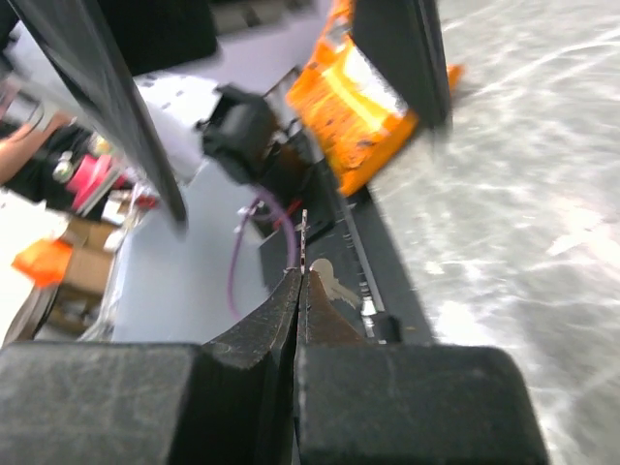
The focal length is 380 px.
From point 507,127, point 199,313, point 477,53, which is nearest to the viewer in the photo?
point 507,127

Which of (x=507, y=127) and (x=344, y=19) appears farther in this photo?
(x=344, y=19)

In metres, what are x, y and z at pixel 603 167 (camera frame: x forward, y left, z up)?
(0.270, -0.205, 0.046)

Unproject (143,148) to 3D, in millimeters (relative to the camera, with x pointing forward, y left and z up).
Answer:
(105, 48, 23)

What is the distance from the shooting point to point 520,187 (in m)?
0.30

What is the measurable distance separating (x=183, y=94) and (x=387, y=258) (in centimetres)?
27.1

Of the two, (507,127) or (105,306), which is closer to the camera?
(507,127)

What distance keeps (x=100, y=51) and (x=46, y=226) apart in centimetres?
259.3

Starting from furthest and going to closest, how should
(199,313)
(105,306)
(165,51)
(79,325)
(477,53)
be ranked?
(79,325)
(105,306)
(199,313)
(477,53)
(165,51)

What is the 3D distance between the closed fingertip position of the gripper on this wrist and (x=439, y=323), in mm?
188

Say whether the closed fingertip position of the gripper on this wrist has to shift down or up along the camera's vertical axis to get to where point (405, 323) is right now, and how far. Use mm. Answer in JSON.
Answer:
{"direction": "down", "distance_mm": 59}

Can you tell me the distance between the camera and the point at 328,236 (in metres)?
0.43

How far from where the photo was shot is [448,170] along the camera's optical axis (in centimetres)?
36.1

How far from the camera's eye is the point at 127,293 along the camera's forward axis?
72.4 cm

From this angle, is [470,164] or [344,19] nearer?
[470,164]

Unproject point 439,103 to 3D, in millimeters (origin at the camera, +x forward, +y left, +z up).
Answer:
(127, -41, 43)

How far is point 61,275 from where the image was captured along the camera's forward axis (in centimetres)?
200.2

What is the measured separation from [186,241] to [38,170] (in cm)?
86.9

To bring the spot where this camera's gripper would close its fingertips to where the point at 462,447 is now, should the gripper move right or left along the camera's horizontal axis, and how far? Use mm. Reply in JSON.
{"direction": "right", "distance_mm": 16}

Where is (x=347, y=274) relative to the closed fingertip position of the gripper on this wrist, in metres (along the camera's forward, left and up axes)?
(0.233, -0.035, -0.026)

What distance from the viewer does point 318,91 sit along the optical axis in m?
0.53

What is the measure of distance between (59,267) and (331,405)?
7.999ft

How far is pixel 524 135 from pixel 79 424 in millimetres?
367

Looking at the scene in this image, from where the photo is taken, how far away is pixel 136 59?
0.15 metres

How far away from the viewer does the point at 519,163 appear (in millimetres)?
316

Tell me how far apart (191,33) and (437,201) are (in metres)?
0.27

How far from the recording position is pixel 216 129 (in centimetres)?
39.2
